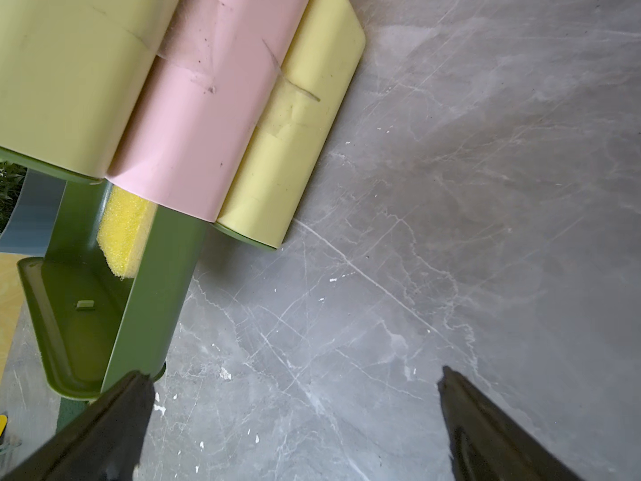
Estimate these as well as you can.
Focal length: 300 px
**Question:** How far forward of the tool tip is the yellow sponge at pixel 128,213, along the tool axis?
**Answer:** 16.8 centimeters

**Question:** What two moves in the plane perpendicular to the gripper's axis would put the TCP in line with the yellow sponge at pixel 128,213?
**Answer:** left by 13.9 centimeters, down by 2.5 centimeters

